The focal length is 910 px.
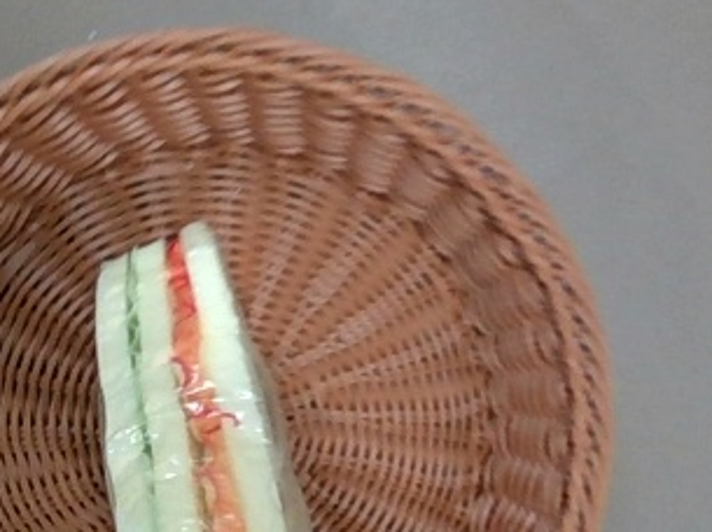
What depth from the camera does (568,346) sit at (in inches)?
12.91

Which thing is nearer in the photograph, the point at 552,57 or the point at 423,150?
the point at 423,150

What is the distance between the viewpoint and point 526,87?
0.38 m

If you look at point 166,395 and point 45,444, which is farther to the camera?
point 45,444

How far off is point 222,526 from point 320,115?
152 millimetres

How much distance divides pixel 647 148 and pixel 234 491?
9.03 inches

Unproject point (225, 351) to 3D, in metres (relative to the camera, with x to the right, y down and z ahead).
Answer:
(-0.044, 0.029, 0.304)

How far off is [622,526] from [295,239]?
194 mm

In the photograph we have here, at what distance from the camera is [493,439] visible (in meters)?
0.37

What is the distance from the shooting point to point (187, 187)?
362mm

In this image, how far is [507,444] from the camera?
0.37 metres

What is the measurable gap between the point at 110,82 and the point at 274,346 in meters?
0.12

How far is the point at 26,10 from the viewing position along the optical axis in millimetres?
363

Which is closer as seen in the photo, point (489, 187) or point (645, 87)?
point (489, 187)

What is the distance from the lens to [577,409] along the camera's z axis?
0.33 m

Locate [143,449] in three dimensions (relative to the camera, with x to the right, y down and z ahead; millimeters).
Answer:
(-68, 58, 286)

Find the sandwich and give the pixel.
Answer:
(199, 439)

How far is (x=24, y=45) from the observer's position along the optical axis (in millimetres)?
363
